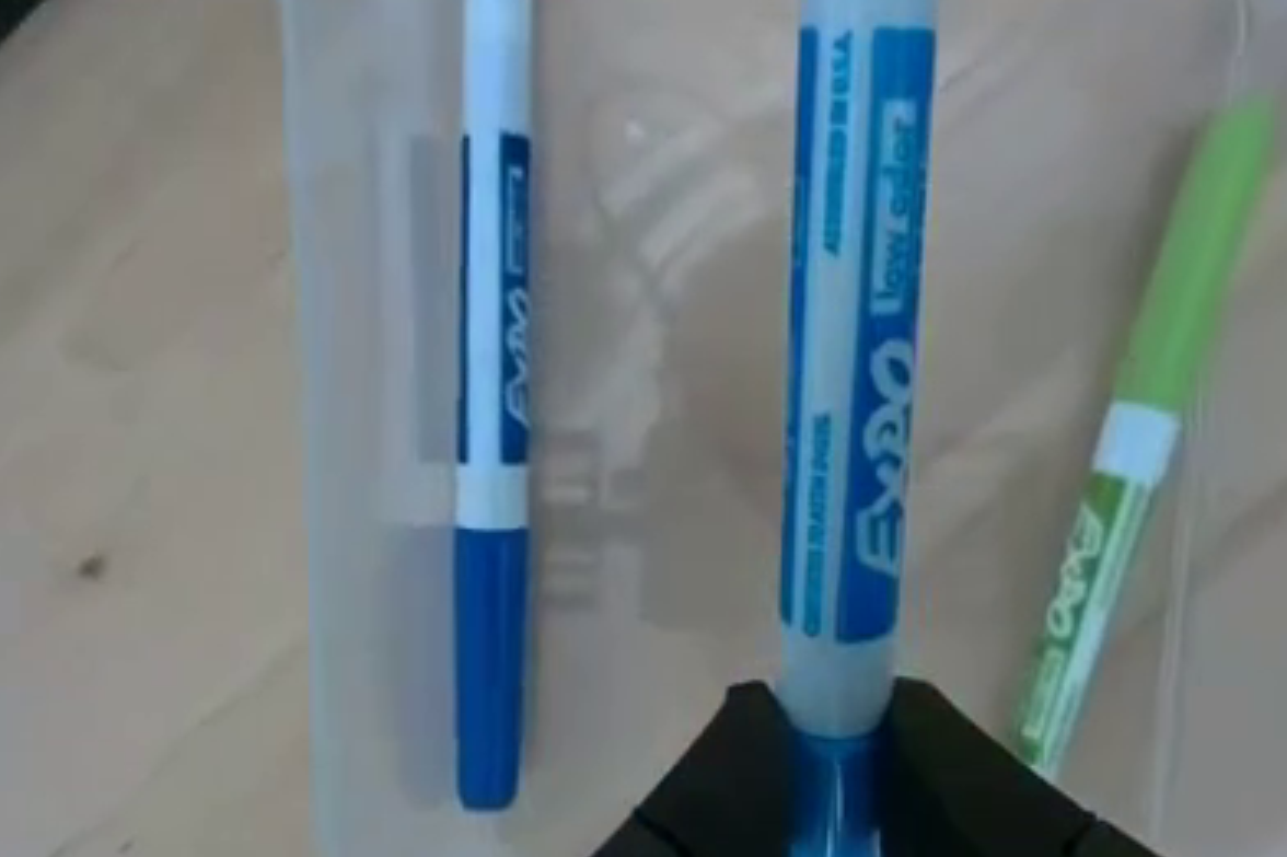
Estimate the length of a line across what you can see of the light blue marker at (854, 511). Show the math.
Physical span ≈ 1.0 cm
Opposite edges: (786, 508), (904, 514)
Span in pixels = √((904 − 786)² + (514 − 508)²) = 118 px
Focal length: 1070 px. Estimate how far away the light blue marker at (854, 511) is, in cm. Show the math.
Depth = focal length × physical span ÷ span in pixels = 1070 × 1.0 ÷ 118 = 9.1 cm
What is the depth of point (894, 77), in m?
0.078
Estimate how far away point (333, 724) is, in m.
0.187
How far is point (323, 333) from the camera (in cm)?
17.5
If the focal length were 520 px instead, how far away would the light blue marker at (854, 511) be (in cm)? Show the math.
Depth = focal length × physical span ÷ span in pixels = 520 × 1.0 ÷ 118 = 4.4 cm
